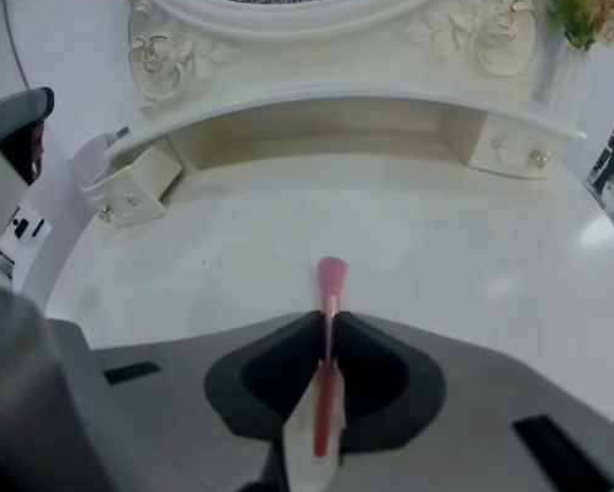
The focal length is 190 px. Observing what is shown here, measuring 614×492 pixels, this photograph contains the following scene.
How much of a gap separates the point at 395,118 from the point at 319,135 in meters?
0.119

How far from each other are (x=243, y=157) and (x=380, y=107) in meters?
0.218

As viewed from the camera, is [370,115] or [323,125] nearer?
[370,115]

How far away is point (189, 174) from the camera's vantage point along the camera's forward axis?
10.32 inches

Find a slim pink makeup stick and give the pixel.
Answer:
(331, 273)

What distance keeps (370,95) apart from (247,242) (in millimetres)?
171

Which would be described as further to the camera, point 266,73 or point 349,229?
point 266,73

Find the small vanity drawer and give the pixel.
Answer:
[138,185]

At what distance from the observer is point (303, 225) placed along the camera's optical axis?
0.542ft

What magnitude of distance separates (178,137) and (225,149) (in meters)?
0.084

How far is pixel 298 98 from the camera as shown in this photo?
14.1cm

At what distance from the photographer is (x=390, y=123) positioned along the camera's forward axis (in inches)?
8.90

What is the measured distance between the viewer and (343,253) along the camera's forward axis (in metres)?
0.143

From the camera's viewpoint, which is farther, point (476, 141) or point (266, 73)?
point (266, 73)

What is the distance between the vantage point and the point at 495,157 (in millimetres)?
135

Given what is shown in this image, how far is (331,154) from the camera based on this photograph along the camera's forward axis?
22.1 centimetres

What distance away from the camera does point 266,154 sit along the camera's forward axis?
0.248 meters

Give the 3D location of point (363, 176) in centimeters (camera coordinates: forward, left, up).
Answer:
(18.7, -6.1, 7.5)

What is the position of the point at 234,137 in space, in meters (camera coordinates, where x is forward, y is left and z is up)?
(0.295, 0.135, 0.190)
